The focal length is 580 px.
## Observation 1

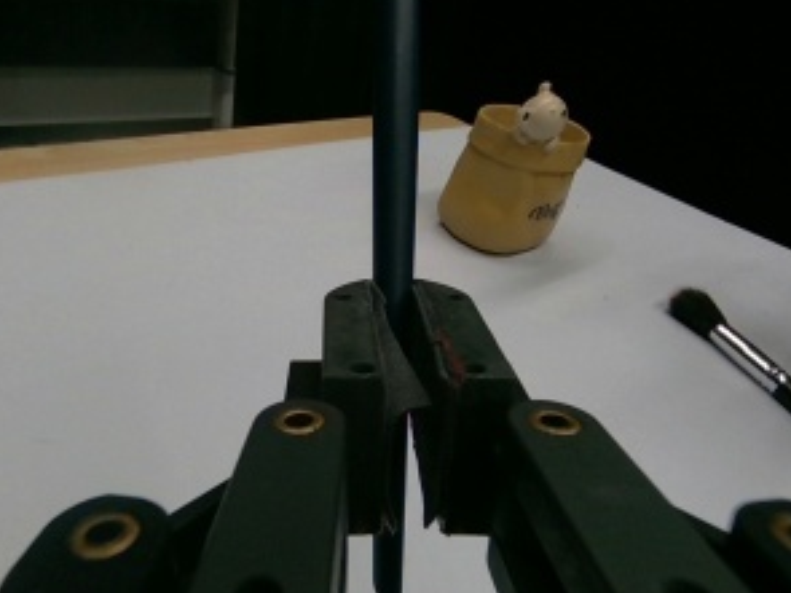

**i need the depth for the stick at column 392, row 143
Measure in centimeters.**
about 8.5 centimeters

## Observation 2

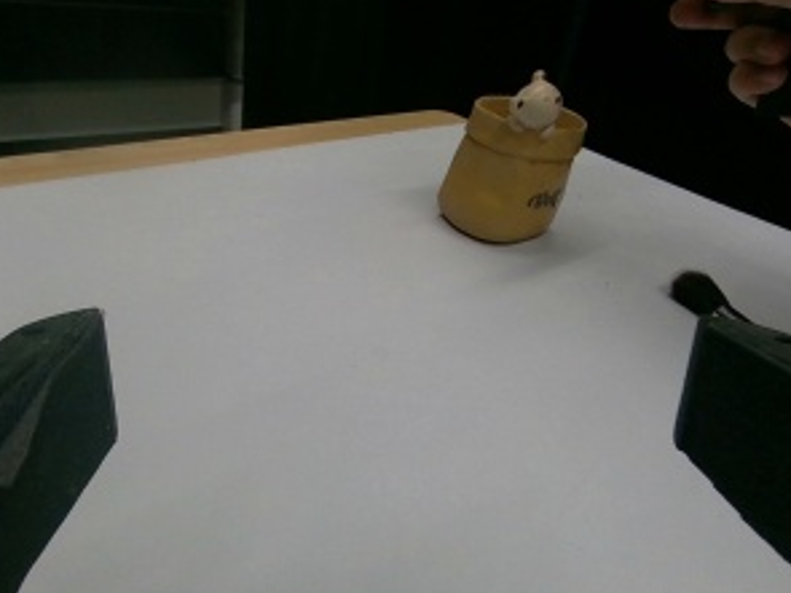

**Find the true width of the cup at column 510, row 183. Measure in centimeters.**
about 7.2 centimeters

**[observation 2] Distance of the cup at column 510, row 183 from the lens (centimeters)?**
about 35.9 centimeters

